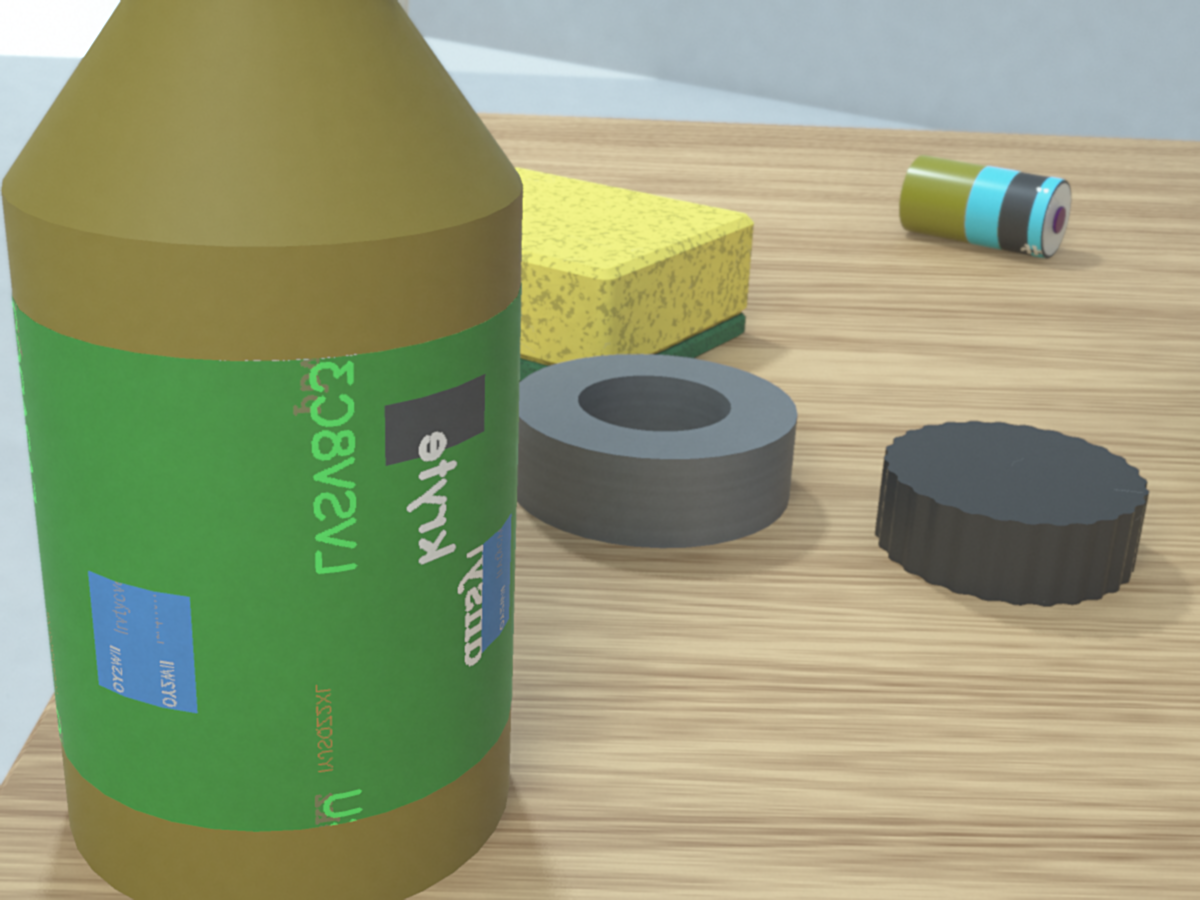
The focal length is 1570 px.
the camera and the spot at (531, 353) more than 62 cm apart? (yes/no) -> No.
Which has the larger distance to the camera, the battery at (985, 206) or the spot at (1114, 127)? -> The spot at (1114, 127).
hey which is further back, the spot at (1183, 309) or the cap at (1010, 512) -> The spot at (1183, 309).
